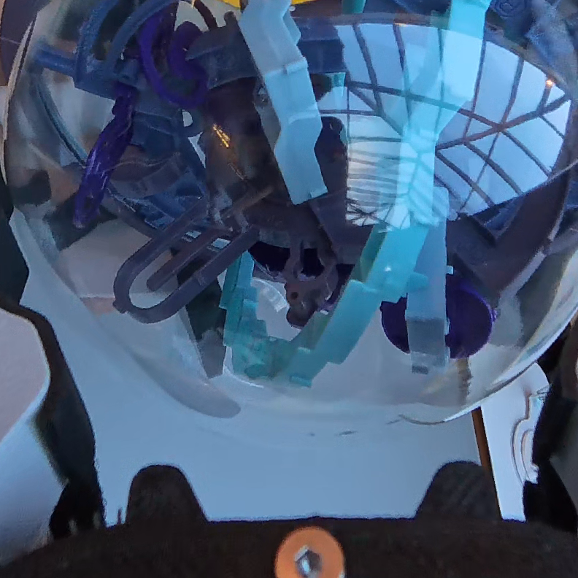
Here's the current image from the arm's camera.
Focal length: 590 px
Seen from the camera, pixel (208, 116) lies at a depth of 11.3 centimeters.
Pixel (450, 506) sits 6.3 centimeters from the camera.
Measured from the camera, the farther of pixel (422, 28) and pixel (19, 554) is pixel (422, 28).
